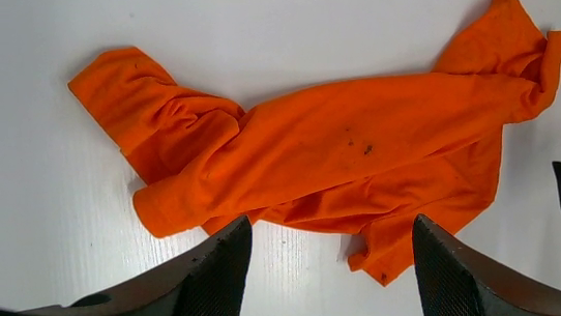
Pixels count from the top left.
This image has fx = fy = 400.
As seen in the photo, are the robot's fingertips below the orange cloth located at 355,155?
Yes.

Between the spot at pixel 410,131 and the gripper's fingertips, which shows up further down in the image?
The gripper's fingertips are further down in the image.

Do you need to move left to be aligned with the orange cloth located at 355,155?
No.

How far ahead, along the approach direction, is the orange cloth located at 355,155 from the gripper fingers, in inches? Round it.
About 8in along the axis.

